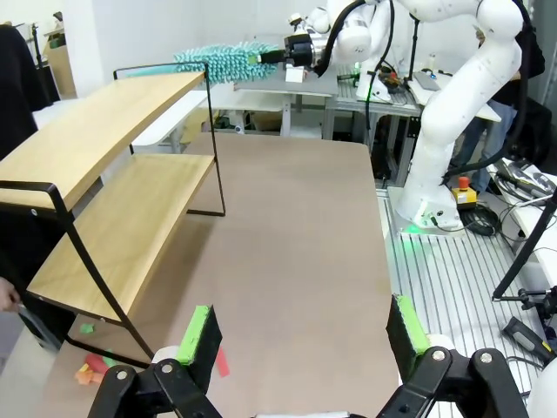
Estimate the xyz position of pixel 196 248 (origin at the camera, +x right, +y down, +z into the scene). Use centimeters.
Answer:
(-18.5, 7.5, 66.4)

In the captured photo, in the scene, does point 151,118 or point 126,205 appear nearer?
point 151,118

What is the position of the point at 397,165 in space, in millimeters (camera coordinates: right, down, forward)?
(854, -362, 2222)

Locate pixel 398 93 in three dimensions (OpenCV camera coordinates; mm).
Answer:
(788, -816, 1945)

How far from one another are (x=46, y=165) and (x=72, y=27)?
1833 mm

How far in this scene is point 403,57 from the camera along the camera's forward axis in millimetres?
2583

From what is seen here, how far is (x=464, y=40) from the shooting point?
2625 mm

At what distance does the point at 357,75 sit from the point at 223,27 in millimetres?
1606

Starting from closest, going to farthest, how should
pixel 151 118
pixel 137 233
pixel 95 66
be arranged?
pixel 151 118 → pixel 137 233 → pixel 95 66

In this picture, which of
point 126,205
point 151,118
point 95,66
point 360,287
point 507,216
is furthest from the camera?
point 95,66

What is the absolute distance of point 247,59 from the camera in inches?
30.22

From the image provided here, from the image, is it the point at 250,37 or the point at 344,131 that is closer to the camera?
the point at 344,131

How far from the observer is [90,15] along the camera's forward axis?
1333mm

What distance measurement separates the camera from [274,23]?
9.121 feet

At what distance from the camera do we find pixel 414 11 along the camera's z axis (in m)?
0.576

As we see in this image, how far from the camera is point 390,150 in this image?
237.5 centimetres

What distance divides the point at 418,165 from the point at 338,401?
0.678 m

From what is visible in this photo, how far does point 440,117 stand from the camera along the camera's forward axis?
695 mm

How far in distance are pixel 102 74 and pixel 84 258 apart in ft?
6.041

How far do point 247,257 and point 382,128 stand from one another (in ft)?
7.025

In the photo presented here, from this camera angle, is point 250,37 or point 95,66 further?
point 250,37

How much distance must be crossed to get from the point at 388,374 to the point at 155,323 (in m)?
0.412

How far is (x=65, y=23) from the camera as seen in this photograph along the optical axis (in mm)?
1353
